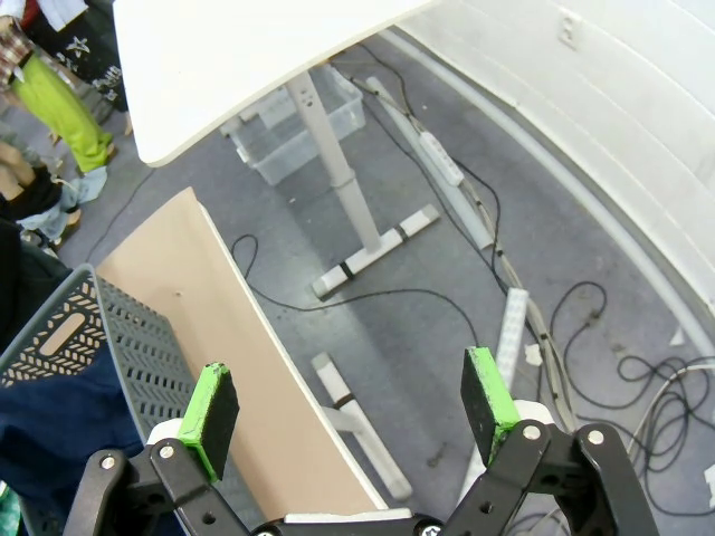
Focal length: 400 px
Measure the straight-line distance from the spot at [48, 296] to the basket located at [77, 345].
about 38 cm
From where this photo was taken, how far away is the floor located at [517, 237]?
about 130 cm
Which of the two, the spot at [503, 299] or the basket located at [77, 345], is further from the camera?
the spot at [503, 299]
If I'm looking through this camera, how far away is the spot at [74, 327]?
about 37 cm
